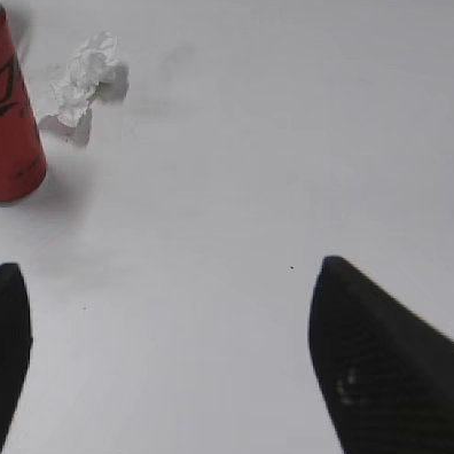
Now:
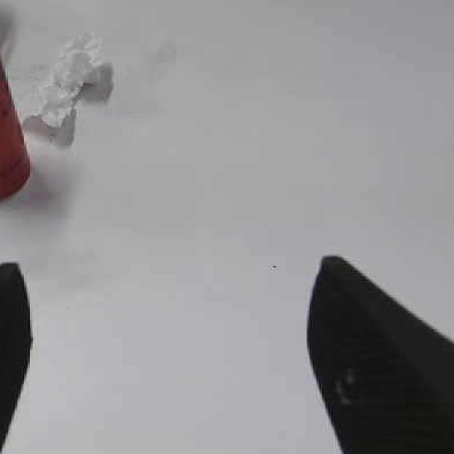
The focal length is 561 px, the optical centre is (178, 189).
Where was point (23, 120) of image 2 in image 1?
[40, 120]
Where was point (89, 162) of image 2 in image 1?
[105, 161]
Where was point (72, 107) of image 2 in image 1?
[88, 106]
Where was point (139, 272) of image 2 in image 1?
[155, 272]
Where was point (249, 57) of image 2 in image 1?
[265, 56]
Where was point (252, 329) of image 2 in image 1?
[269, 330]
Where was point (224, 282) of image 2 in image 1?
[240, 283]
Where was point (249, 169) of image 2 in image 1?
[265, 168]
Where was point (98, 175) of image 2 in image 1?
[113, 175]
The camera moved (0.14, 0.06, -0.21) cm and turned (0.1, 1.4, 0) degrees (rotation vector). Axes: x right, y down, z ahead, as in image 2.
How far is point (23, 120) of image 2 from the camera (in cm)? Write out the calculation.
Same point in image 1: (40, 120)
Lens distortion: small
With the camera's turn undone = (40, 120) rotated by (-0.1, -1.4, 0) degrees = (25, 121)
Shift in x = 25 − 23 = 2 px, too small to triangulate
Depth by eye ≈ 41.7 cm
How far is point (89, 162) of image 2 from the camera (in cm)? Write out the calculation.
Same point in image 1: (105, 161)
Lens distortion: small
With the camera's turn undone = (105, 161) rotated by (-0.1, -1.4, 0) degrees = (91, 162)
Shift in x = 91 − 89 = 2 px, too small to triangulate
Depth by eye ≈ 41.1 cm
